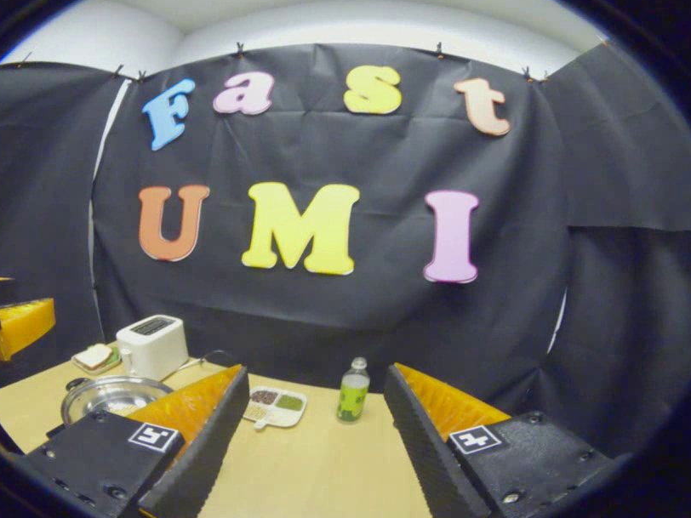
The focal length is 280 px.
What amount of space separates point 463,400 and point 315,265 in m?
0.741

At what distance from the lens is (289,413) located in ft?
1.764

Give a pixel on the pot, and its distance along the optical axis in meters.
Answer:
[110, 396], 0.353 meters

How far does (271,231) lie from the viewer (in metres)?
0.834

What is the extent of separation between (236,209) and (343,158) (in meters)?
0.390

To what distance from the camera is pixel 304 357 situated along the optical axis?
0.816 m

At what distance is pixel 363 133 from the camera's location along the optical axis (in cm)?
80.1

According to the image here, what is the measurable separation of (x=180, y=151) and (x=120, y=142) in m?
0.371

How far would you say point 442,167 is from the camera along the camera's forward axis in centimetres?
78.8

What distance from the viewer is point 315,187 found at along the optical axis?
32.64 inches

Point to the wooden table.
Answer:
(297, 481)

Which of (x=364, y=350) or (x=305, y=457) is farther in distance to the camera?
(x=364, y=350)

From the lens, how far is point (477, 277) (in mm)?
768

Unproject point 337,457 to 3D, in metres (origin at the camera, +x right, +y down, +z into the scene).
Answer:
(-0.002, 0.455, 0.415)

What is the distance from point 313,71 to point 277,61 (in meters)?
0.174

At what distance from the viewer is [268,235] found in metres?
0.832

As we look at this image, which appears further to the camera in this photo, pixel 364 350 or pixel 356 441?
pixel 364 350

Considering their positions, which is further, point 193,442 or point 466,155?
point 466,155

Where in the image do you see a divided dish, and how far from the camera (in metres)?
[274,407], 0.554 metres

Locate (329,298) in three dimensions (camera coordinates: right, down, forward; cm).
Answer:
(-4.6, 13.4, 81.0)
